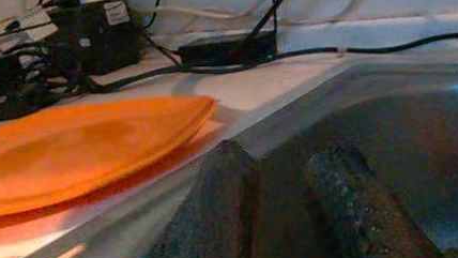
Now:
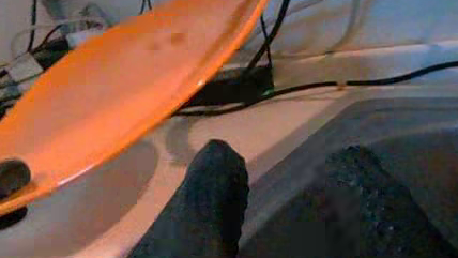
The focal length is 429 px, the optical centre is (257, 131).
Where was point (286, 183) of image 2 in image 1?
[285, 126]
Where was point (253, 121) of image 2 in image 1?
[256, 79]
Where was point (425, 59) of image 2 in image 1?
[422, 30]
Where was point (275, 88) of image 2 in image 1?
[277, 52]
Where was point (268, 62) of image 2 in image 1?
[273, 28]
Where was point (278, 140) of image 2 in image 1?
[279, 95]
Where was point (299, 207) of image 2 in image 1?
[296, 147]
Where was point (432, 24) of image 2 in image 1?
out of view
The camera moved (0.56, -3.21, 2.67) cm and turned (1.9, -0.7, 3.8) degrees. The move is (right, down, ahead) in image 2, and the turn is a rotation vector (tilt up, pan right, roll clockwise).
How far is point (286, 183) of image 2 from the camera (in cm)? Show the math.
Match in image 1: (285, 126)
Lens distortion: small
Without the rotation = (285, 126) rotated by (-1.9, 0.7, -3.8) degrees = (290, 138)
Parallax in y = 138 - 183 = -45 px
Pixels from centre = 138 - 131 = 7 px
Depth = (focal length * move down - pixels from centre * move ahead) / parallax = (429 * (-3.21) - 7 * 2.67) / (-45) = (-1377.09 - 18.69) / (-45) = -1395.78 / (-45) = 31.0 cm
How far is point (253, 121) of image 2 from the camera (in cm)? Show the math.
Match in image 1: (256, 79)
Lens distortion: small
Without the rotation = (256, 79) rotated by (-1.9, 0.7, -3.8) degrees = (258, 93)
Parallax in y = 93 - 121 = -28 px
Pixels from centre = 93 - 131 = -38 px
Depth = (focal length * move down - pixels from centre * move ahead) / parallax = (429 * (-3.21) - (-38) * 2.67) / (-28) = (-1377.09 - (-101.46)) / (-28) = -1275.63 / (-28) = 45.6 cm
